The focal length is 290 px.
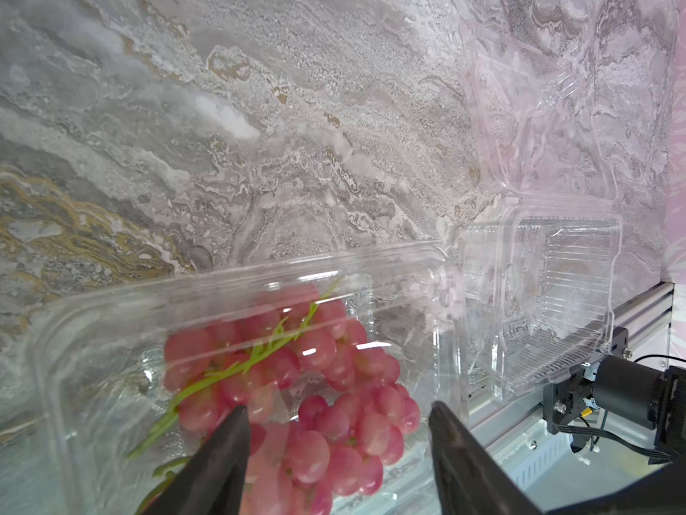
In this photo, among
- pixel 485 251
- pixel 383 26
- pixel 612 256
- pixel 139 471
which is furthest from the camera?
pixel 612 256

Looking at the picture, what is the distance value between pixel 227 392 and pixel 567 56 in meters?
0.411

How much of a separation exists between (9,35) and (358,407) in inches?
8.38

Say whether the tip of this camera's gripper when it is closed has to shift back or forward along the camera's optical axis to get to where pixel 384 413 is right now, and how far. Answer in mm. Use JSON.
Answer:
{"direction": "forward", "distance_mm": 57}

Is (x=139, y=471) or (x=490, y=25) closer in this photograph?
(x=139, y=471)

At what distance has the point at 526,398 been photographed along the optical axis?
0.323 meters

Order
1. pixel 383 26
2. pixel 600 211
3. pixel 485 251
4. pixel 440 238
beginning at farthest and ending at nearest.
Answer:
1. pixel 600 211
2. pixel 485 251
3. pixel 440 238
4. pixel 383 26

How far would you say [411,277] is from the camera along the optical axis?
22.5cm

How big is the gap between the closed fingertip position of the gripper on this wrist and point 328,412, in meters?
0.056

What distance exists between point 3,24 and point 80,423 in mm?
162

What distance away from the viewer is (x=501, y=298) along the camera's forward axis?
284 millimetres

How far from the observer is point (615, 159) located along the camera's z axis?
368 mm

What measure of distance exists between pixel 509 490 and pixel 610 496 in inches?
5.33

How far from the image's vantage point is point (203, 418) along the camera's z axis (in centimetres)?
12.0

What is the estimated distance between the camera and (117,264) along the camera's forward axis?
13.6cm

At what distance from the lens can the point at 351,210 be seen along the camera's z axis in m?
0.194

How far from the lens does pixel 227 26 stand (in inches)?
5.81

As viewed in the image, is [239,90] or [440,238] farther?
[440,238]

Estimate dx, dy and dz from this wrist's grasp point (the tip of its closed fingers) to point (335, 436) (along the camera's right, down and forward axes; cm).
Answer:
(-0.3, 3.1, 4.4)

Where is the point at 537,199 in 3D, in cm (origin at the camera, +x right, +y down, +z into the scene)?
(19.8, -5.6, 29.6)

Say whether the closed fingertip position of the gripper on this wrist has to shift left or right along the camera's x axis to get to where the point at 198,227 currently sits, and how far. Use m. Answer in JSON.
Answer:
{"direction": "left", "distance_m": 0.076}

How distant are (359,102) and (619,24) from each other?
0.386 meters

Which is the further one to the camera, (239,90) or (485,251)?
(485,251)

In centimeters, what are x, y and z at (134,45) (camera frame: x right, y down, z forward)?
(-9.6, -9.2, 13.1)

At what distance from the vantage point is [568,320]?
0.351 m

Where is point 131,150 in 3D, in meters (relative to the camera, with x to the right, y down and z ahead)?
(-0.100, -0.047, 0.134)

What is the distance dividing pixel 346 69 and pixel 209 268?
0.464 ft
